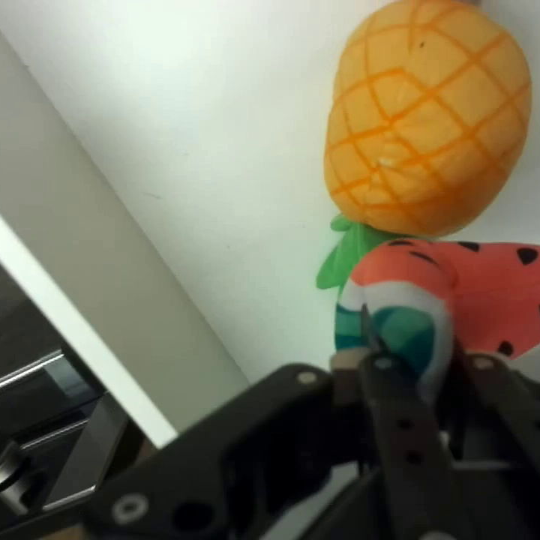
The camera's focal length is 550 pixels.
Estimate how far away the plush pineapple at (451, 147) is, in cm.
22.0
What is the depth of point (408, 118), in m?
0.208
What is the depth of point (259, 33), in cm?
25.7
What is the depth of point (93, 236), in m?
0.255
